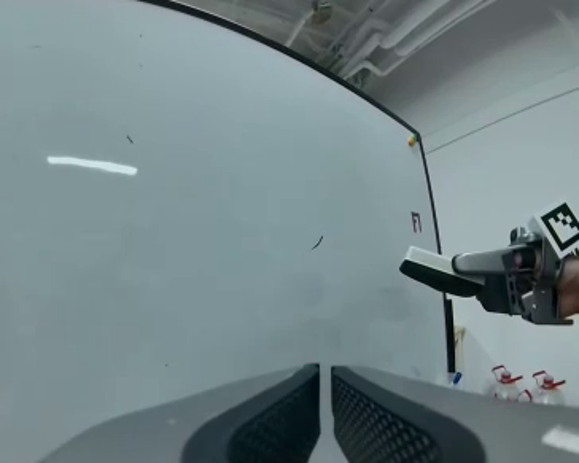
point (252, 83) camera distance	37.1 cm
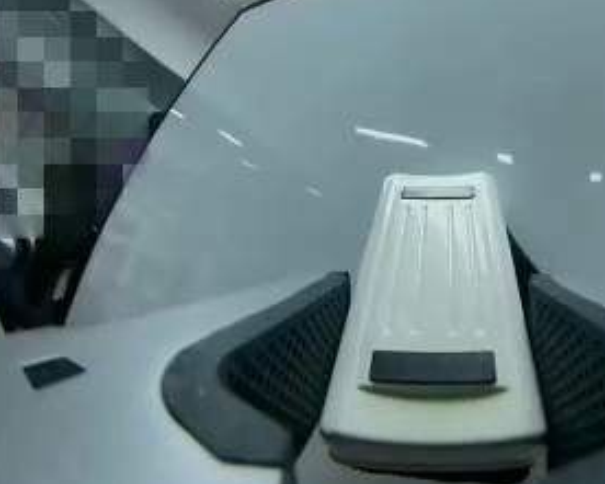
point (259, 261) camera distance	26.3 cm
